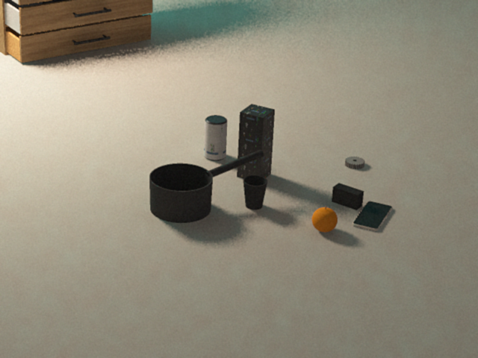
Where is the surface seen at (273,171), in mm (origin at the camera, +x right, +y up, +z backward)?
(101, 21, -3241)

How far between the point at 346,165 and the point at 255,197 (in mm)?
408

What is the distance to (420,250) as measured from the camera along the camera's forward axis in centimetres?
286.4

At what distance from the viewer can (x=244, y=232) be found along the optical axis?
9.557ft

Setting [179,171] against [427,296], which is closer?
[427,296]

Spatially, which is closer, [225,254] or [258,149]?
[225,254]

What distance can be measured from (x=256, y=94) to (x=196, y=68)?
0.306 m

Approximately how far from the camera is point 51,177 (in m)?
3.147

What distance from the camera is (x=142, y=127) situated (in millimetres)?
3485

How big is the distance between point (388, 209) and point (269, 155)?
37.9 cm

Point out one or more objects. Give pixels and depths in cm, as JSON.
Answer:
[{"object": "cup", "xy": [255, 191], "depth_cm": 299.1}, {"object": "pot", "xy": [187, 180], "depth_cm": 306.8}]

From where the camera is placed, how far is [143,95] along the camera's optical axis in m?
3.719

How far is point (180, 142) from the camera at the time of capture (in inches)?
133.78

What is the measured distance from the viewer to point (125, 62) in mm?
3985

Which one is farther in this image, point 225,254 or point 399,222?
point 399,222

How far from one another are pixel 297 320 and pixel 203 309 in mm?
218

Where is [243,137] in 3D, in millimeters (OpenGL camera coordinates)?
(14, 116, -3136)

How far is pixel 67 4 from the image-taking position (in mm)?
3915
